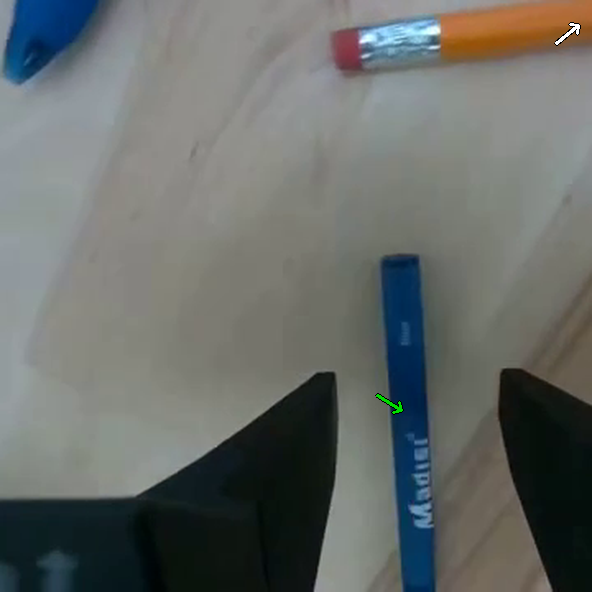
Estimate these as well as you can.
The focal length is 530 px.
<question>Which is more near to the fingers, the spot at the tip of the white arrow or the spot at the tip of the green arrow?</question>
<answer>The spot at the tip of the green arrow</answer>
